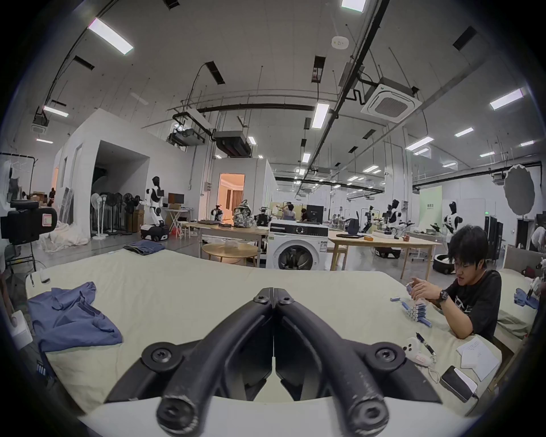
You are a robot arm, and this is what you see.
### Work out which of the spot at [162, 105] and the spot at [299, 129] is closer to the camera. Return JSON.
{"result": "spot at [162, 105]"}

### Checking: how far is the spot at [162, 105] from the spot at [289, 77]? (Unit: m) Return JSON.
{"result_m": 5.52}

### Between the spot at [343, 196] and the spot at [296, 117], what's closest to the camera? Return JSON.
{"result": "spot at [296, 117]"}

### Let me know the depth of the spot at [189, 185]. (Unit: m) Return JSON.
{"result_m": 5.91}

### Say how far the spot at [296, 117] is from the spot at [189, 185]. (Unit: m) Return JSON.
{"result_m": 5.48}

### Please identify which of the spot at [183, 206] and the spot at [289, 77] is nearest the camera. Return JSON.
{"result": "spot at [289, 77]"}

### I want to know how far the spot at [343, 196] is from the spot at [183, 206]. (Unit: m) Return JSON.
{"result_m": 7.53}

